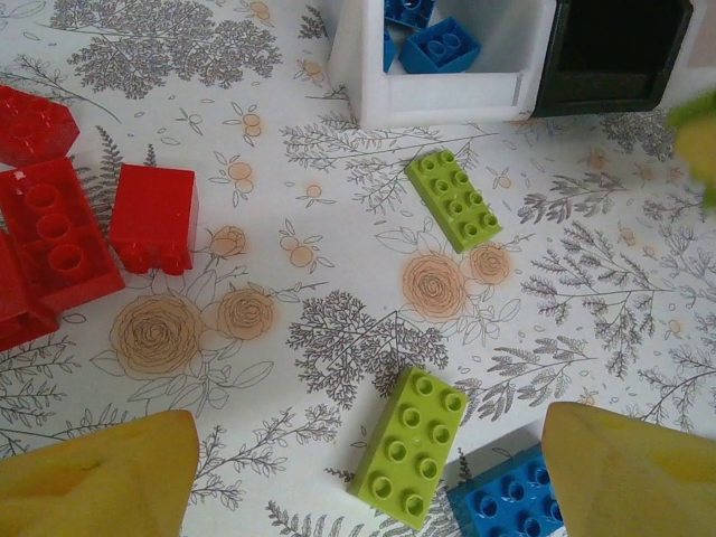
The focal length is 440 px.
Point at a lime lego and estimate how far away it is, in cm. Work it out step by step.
Position in the image: (411, 445)
Opposite edges: (383, 511), (442, 382)
Apparent size = √((442 − 383)² + (511 − 382)²) = 142 px
Physical size ≈ 6.3 cm
Distance = focal length × physical size / apparent size = 440 × 6.3 / 142 = 19.5 cm
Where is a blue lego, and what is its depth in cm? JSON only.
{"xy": [509, 505], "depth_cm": 19.8}
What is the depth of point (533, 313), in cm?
26.3
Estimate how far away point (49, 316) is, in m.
0.18
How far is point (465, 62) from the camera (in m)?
0.30
